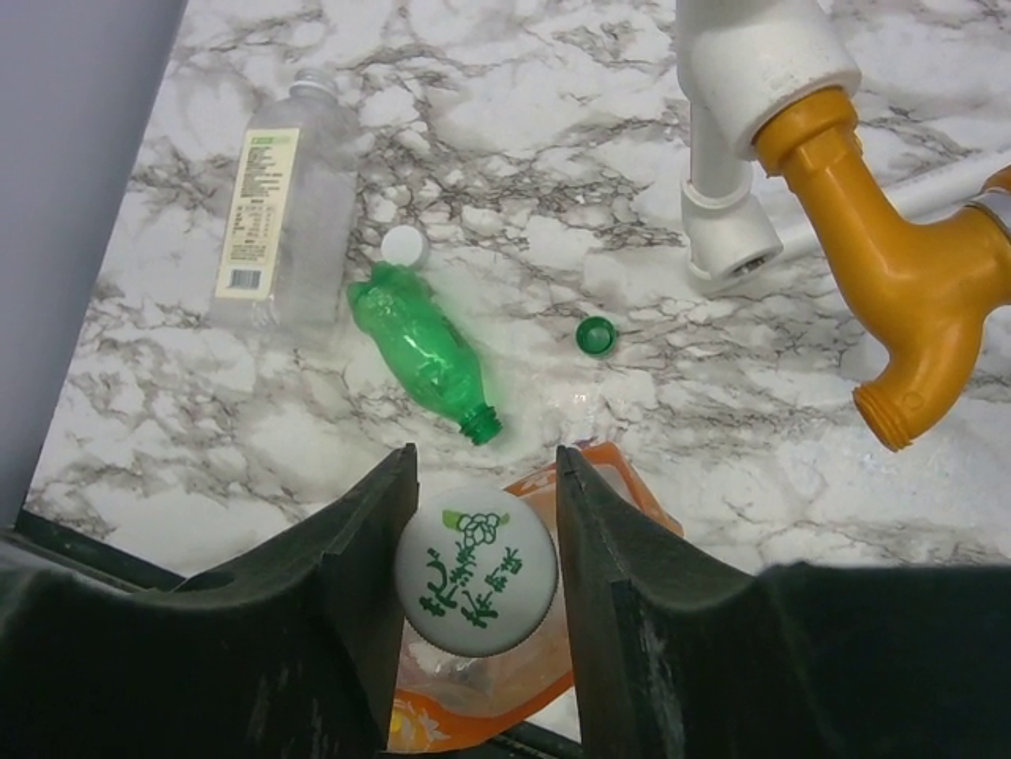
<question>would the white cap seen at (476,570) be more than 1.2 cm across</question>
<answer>yes</answer>
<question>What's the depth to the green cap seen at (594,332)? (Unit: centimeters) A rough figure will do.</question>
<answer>Maybe 47 cm.</answer>
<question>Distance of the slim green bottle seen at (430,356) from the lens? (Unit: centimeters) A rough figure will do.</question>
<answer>Somewhere near 46 cm.</answer>
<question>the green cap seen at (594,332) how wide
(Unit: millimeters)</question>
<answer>It's about 30 mm across.</answer>
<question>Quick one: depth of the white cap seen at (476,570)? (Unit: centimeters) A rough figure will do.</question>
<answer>11 cm.</answer>
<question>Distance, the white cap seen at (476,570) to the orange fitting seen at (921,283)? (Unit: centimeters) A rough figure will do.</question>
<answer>About 14 cm.</answer>
